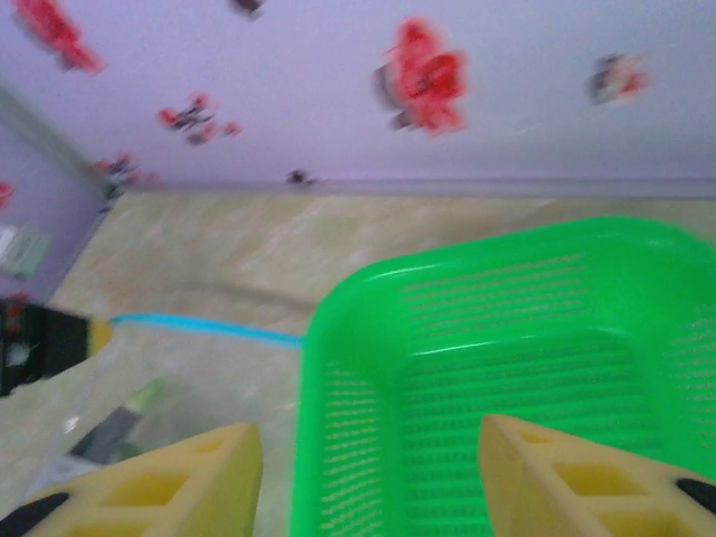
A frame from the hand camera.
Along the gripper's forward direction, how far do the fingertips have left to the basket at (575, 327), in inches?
8.6 inches

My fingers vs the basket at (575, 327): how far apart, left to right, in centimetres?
Right by 16.4 centimetres

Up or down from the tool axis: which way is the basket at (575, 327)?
Down

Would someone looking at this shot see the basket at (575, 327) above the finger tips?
Yes

